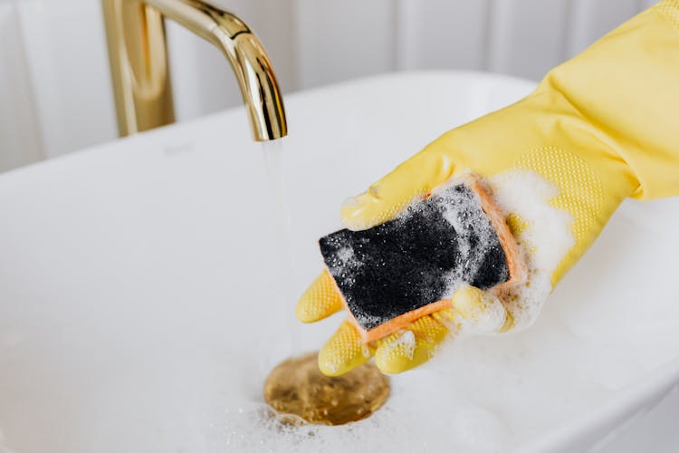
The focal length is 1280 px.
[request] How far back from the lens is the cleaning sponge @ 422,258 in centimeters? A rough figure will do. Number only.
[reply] 62
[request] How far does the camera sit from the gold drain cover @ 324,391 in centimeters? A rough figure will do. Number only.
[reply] 71
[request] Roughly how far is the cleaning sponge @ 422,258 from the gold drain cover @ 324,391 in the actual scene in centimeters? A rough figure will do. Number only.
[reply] 13
